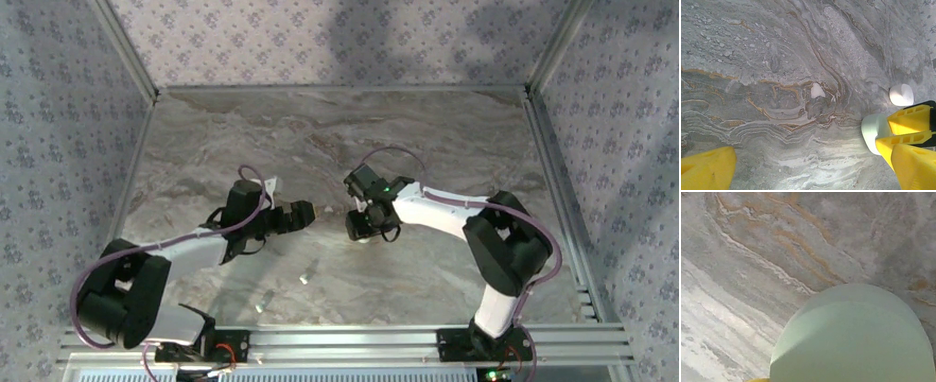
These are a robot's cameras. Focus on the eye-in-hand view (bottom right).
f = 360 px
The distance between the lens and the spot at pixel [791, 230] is 108 mm.
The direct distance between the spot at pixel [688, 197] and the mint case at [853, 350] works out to 71 mm.
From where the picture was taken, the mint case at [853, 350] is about 80 mm away.
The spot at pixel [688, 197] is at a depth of 114 mm.
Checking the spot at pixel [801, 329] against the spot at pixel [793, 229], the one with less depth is the spot at pixel [801, 329].
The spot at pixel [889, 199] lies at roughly 98 mm from the camera.
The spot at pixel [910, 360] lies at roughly 79 mm from the camera.
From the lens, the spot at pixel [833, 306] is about 82 mm away.
